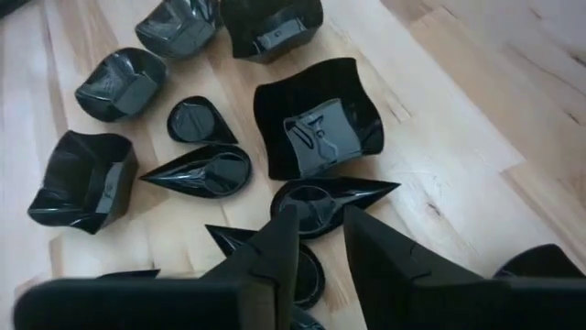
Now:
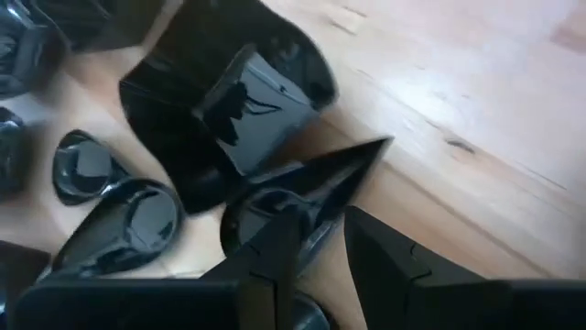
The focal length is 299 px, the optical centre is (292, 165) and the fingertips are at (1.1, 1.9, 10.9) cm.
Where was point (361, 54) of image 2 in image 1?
[400, 135]
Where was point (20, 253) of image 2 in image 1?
[130, 157]
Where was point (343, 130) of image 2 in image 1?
[372, 171]
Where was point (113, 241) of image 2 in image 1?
[195, 176]
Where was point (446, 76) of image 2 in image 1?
[442, 168]
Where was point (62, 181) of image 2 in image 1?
[174, 123]
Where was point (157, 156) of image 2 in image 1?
[263, 137]
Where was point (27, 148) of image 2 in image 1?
[157, 92]
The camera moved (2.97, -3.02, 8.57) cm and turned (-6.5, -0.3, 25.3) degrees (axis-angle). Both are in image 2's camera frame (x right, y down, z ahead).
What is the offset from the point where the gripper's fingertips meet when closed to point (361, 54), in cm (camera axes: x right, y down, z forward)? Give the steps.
Match in image 1: (400, 135)
Lens distortion: small, but there's too little parallax to triangulate reliably
Depth by eye ≈ 14.1 cm
Right of the camera = (x − centre x) × depth ÷ focal length = (361 − 292) × 14.1 ÷ 299 = 3.3 cm
Down from the camera = (y − centre y) × depth ÷ focal length = (54 − 165) × 14.1 ÷ 299 = -5.2 cm
Offset = (right, down, depth) − fingertips = (3.3, -5.2, 14.1) − (1.1, 1.9, 10.9) = (2.2, -7.1, 3.2) cm
If I closed now, would that point be between the fingertips? no
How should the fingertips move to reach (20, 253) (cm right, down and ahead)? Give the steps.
Match in image 1: (130, 157)
Lens distortion: small
Without the rotation = (130, 157) rotated by (6.5, 0.3, -25.3) degrees = (137, 194)
Disparity in x = 137 − 20 = 117 px
Pixels from centre = 137 − 292 = -155 px
Depth = (focal length × move right − pixels from centre × move ahead) ÷ disparity = (299 × 2.97 − (-155) × 8.57) ÷ 117 = (888.03 − (-1328.35)) ÷ 117 = 2216.38 ÷ 117 = 18.9 cm
Right of the camera ≈ -17.4 cm
Down from the camera ≈ 5.7 cm
Offset = (right, down, depth) − fingertips = (-17.4, 5.7, 18.9) − (1.1, 1.9, 10.9) = (-18.5, 3.8, 8.0) cm
If I closed now, would that point be between the fingertips? no
